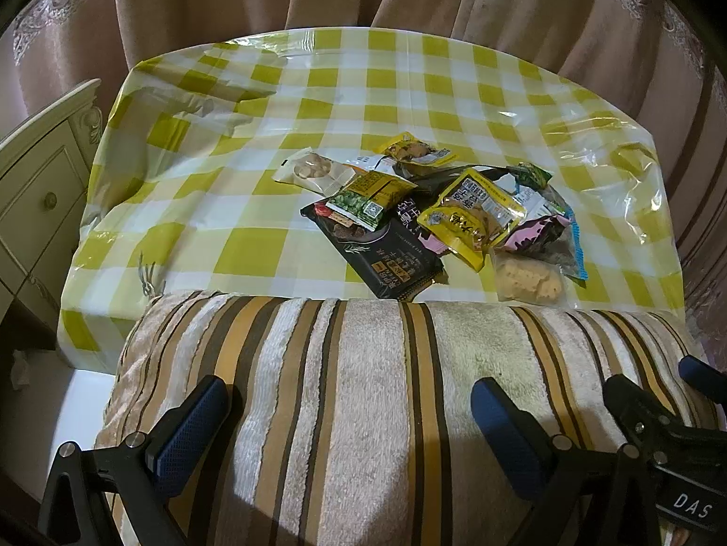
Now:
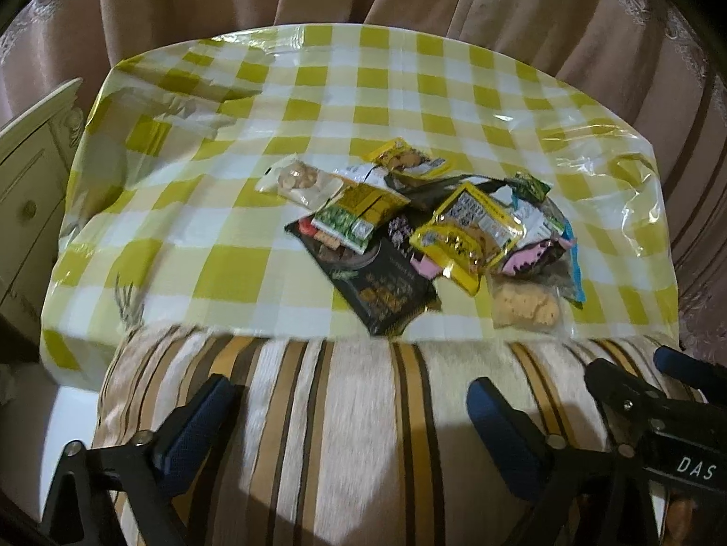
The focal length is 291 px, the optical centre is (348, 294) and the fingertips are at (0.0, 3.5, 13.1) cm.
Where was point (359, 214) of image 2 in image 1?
[369, 196]
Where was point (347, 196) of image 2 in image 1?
[358, 182]
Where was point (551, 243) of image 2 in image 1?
[550, 220]
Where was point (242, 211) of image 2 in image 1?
[260, 198]
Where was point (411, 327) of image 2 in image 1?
[420, 296]
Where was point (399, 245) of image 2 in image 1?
[407, 224]
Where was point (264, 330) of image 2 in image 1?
[282, 294]
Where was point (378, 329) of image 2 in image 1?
[388, 296]
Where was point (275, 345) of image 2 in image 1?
[292, 305]
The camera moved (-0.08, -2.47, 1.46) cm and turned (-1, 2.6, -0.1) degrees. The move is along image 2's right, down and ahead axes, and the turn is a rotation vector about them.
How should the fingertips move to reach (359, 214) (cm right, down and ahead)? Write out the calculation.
In image 1: (369, 196)
Lens distortion: too large to triangulate
Depth ≈ 22.6 cm
Right of the camera ≈ 0.9 cm
Down from the camera ≈ -6.4 cm
From the fingertips = (right, down, depth) − fingertips = (0.9, -6.4, 22.6) − (0.0, 3.5, 13.1) = (0.9, -9.9, 9.5) cm
Between the fingers? no
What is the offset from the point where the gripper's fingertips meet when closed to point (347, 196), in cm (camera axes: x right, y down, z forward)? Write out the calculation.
In image 1: (358, 182)
Lens distortion: too large to triangulate
Depth ≈ 24.0 cm
Right of the camera ≈ -0.1 cm
Down from the camera ≈ -8.4 cm
From the fingertips = (right, down, depth) − fingertips = (-0.1, -8.4, 24.0) − (0.0, 3.5, 13.1) = (-0.1, -11.9, 10.9) cm
Between the fingers? no
